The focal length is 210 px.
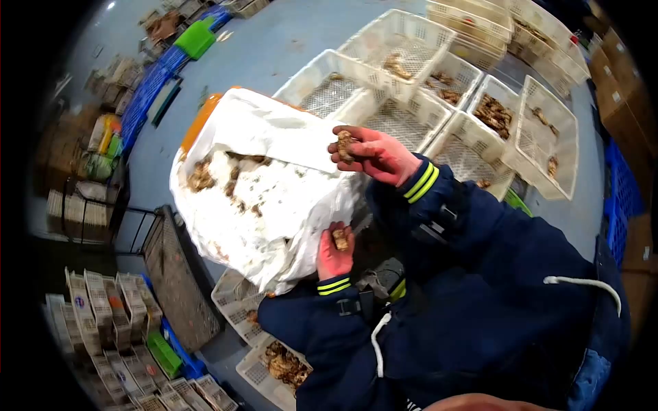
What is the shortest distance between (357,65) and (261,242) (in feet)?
2.437

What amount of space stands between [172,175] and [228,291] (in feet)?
2.086

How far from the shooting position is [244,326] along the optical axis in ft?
2.650

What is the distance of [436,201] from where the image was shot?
1.019 ft

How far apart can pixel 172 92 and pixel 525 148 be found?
2760 millimetres

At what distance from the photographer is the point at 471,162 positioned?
0.839m

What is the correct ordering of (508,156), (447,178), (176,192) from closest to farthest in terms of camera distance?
(447,178)
(176,192)
(508,156)

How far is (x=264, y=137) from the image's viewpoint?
562 mm

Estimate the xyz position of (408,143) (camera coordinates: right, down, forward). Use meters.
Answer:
(0.295, -0.289, 0.915)

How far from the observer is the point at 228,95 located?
0.589 meters

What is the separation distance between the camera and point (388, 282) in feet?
2.745

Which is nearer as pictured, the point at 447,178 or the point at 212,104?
the point at 447,178

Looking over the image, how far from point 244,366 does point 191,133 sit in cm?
91.7

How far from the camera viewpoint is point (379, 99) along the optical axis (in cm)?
93.6

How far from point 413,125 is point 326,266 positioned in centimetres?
80.3

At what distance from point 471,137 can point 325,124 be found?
71.1cm

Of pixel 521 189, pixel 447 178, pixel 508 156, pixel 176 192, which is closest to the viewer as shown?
pixel 447 178

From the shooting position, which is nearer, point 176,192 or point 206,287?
point 176,192

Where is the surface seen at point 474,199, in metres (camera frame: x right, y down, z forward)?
(0.212, -0.009, 0.298)

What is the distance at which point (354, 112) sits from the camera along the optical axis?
2.800 ft

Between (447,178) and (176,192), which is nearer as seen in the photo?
(447,178)

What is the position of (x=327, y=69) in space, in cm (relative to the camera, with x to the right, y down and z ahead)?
(-9.7, -74.5, 98.0)

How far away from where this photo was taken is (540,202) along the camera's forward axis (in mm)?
736
